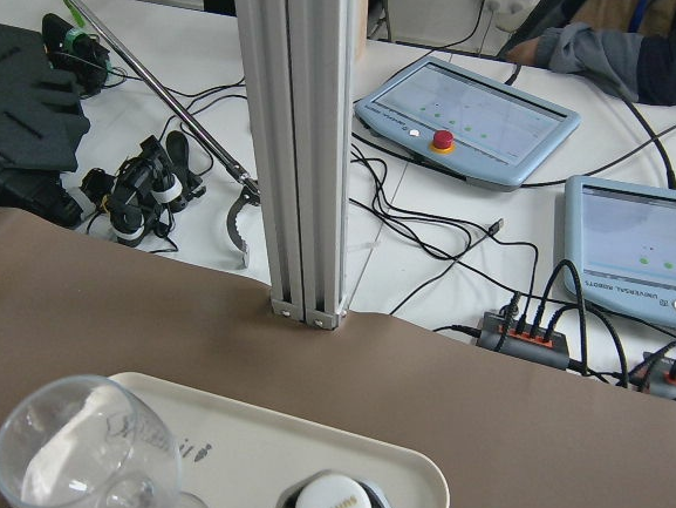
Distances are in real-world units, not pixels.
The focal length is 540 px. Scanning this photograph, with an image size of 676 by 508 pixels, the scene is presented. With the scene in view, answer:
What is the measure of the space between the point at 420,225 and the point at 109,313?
41.4cm

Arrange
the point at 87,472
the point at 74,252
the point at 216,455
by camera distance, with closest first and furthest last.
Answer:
the point at 87,472, the point at 216,455, the point at 74,252

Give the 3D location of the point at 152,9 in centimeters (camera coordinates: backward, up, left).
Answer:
(-115.4, 51.9, 39.4)

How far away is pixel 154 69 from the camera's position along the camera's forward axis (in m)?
1.002

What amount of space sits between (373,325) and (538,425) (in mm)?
164

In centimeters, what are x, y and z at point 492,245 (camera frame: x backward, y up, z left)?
(-72.2, 1.1, -20.5)

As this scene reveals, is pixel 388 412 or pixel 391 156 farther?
pixel 391 156

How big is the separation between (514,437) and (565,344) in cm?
19.6

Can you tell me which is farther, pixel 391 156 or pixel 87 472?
pixel 391 156

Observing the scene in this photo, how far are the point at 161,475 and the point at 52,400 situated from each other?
0.064m

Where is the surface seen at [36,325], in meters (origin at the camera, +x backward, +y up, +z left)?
(-0.512, -0.068, 0.287)

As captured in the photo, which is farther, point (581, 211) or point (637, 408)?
point (581, 211)

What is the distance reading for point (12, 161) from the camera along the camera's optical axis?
649 mm

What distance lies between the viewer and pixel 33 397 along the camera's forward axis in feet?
0.829

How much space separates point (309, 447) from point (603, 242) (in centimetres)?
47.8

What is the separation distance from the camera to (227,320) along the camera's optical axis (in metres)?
0.514

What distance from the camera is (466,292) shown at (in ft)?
2.200

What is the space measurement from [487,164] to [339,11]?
53.7 cm

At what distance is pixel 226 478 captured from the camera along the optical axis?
0.421 m

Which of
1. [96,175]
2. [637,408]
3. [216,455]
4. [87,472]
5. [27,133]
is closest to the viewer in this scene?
[87,472]

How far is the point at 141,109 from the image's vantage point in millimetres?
918

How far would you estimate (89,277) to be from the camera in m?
0.549

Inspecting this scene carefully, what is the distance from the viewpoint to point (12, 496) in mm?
229
